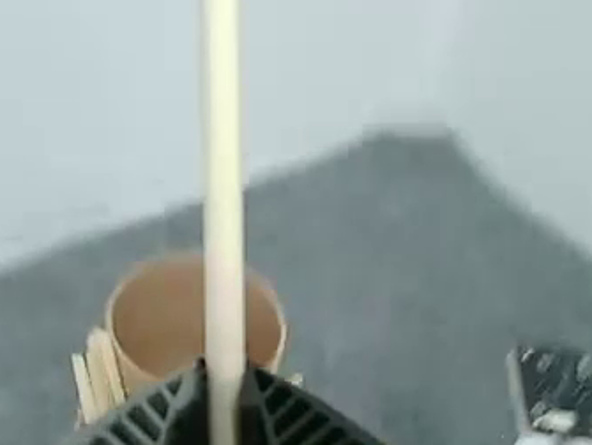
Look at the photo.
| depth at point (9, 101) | 50 cm |
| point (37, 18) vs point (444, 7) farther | Point (444, 7) |
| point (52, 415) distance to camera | 49 cm |
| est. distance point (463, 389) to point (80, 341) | 27 cm |
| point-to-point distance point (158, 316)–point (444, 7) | 47 cm |
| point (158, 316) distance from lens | 36 cm |
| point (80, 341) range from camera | 54 cm |
